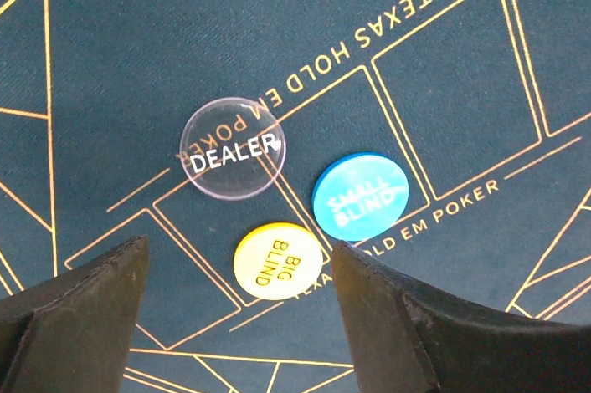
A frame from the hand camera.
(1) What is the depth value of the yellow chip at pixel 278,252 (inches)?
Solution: 7.9 inches from the camera.
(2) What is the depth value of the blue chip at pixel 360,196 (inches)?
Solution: 7.4 inches from the camera.
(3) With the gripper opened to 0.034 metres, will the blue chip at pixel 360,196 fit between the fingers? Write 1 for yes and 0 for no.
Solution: 0
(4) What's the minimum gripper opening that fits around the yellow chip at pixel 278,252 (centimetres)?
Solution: Roughly 5.0 centimetres.
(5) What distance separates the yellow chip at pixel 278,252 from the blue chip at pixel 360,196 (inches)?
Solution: I'd say 2.1 inches.
